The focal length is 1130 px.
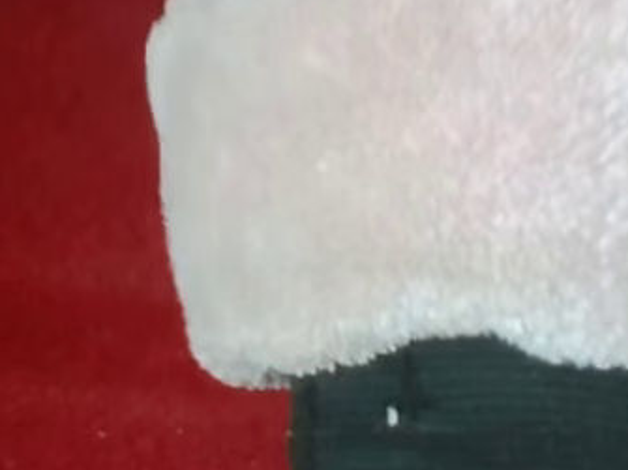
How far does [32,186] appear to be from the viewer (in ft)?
0.776

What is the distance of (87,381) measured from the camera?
0.734 feet

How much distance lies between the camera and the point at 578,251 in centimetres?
16.7

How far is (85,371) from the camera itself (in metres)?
0.225

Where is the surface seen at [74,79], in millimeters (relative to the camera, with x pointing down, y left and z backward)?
(-33, 51, -240)

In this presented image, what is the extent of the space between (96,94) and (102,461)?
3.02 inches

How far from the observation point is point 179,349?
0.226 metres

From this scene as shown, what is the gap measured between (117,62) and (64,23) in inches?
0.59

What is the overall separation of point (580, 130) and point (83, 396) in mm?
111

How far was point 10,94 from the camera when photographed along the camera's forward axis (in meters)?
0.241

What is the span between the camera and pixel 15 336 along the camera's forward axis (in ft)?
0.751

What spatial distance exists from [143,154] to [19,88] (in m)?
0.031

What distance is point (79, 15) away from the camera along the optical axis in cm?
24.3

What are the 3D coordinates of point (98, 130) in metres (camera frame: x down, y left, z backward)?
(-0.022, 0.045, -0.238)

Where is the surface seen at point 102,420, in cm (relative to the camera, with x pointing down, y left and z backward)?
(3.7, 4.2, -22.2)

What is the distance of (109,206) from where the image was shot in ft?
0.766

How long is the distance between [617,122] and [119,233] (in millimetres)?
106
